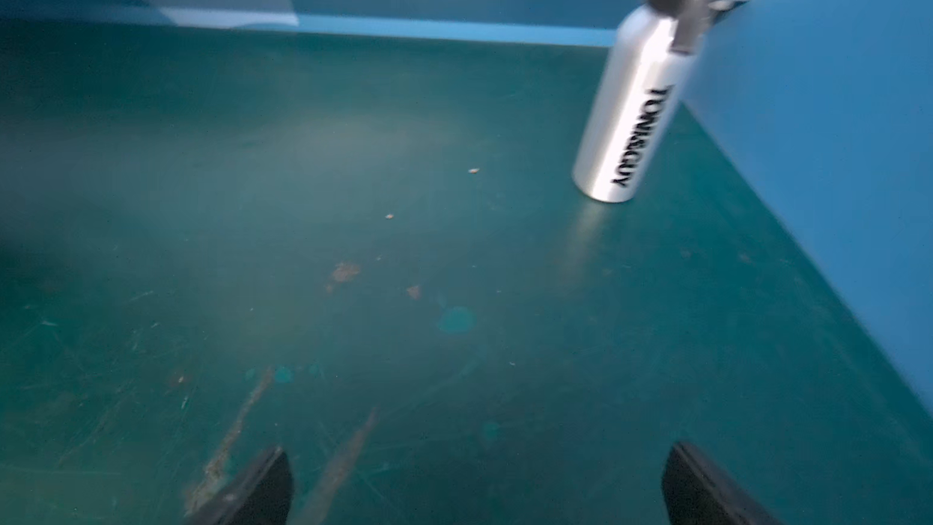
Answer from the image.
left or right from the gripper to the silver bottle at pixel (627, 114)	Right.
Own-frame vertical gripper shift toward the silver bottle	Up.
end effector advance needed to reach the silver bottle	0.21 m.
